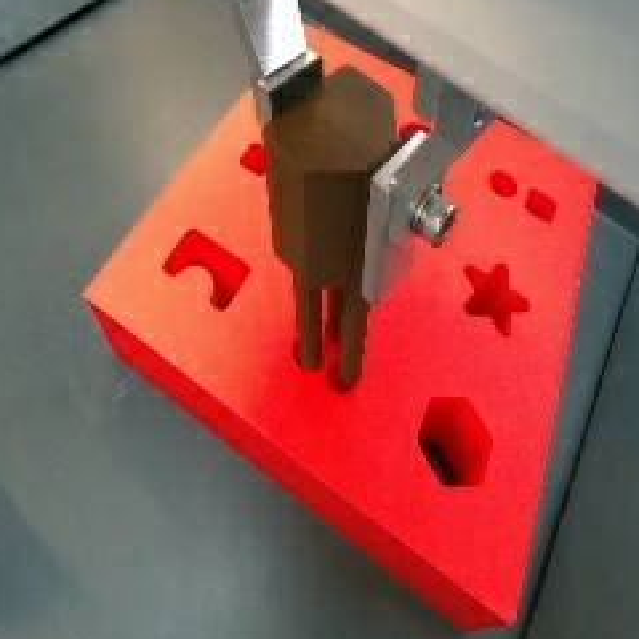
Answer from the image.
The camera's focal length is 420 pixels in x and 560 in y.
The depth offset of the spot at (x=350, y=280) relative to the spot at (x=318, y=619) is -5.8 centimeters.
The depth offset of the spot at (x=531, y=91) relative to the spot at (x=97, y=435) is -16.6 centimeters.
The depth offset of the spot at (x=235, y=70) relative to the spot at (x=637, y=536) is 17.2 centimeters.
